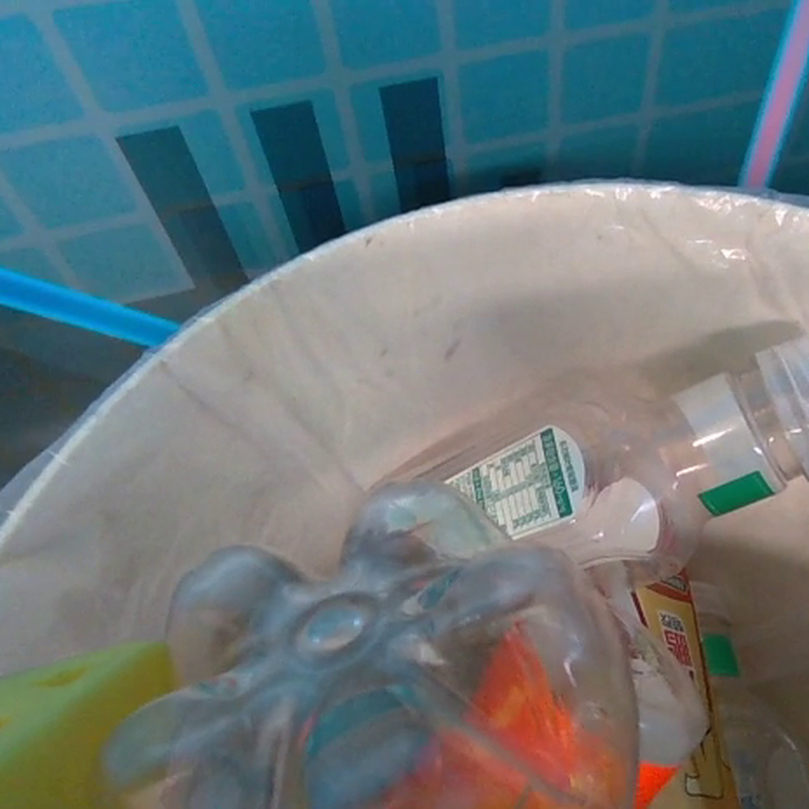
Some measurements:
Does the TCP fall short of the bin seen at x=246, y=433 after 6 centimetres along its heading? Yes.
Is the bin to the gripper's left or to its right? Left.
